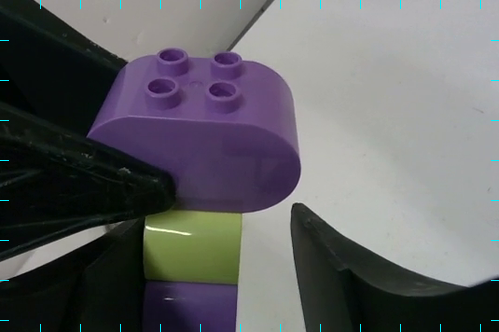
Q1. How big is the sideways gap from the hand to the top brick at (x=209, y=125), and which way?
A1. 0.003 meters to the left.

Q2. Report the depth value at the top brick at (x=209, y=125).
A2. 0.099 meters.

